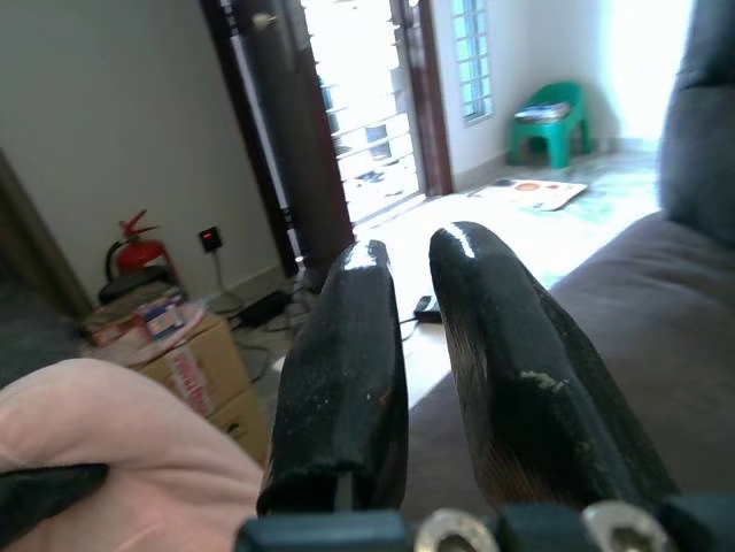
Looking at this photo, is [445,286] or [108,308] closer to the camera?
[445,286]

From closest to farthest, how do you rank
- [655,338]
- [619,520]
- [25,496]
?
1. [619,520]
2. [25,496]
3. [655,338]

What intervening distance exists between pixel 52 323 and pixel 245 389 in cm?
39.3

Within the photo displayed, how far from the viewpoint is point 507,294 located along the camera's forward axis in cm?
6.6

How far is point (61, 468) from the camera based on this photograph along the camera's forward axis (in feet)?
0.66

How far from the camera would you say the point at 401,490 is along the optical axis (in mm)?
70

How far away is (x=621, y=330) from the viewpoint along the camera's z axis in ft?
1.46

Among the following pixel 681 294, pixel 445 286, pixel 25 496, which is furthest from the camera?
pixel 681 294

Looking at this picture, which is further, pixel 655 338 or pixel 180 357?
pixel 180 357

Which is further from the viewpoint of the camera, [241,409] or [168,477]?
[241,409]

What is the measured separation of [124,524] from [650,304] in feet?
1.64

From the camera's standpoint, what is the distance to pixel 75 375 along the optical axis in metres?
0.22

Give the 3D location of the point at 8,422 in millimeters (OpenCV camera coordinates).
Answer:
(-150, 66, 193)

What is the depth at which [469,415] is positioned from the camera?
0.244 ft

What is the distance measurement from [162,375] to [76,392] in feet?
2.42

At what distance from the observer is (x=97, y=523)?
0.692 ft

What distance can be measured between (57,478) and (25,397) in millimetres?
38

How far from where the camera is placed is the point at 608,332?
17.40 inches

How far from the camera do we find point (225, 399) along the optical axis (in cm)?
98.8

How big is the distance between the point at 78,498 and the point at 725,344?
0.54 meters

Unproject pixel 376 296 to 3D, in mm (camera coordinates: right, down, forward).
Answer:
(2, 4, 71)

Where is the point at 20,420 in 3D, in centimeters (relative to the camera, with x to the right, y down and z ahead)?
(-14.7, 6.6, 19.5)

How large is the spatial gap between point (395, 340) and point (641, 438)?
3.6cm
